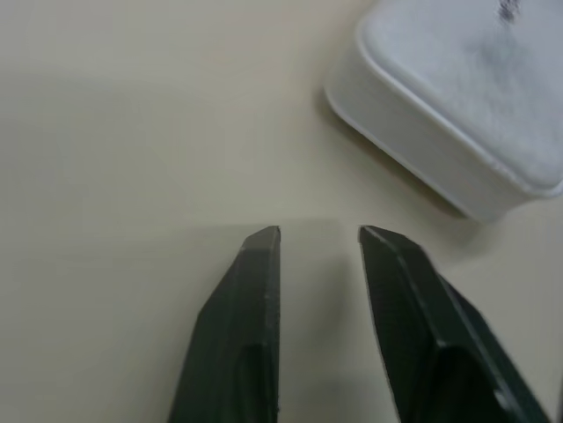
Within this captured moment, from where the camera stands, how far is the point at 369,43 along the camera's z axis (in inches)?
3.99

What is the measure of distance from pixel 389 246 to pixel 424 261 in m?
0.011

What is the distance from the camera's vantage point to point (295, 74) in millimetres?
128

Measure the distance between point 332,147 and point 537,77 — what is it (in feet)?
0.236

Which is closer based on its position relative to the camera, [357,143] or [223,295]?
[223,295]

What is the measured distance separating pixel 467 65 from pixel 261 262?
9.0 cm

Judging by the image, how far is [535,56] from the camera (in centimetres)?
12.0

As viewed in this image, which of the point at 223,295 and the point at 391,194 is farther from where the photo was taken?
the point at 391,194

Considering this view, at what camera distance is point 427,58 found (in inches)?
4.10

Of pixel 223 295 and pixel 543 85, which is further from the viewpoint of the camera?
pixel 543 85

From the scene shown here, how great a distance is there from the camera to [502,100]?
107 mm

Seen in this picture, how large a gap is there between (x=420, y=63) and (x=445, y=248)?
2.55 inches

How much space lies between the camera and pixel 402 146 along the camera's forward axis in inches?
4.60

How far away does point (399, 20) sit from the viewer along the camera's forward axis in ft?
0.349

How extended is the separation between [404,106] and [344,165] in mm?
28

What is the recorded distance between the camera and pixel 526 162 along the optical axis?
0.103 m

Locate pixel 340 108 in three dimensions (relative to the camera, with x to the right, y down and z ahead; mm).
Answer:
(21, -36, 120)

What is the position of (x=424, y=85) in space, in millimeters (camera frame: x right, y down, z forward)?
(42, -37, 101)

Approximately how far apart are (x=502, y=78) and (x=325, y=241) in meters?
0.078

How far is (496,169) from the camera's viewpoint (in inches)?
4.12

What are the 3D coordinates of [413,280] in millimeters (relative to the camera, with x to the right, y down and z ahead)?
(26, 13, 68)
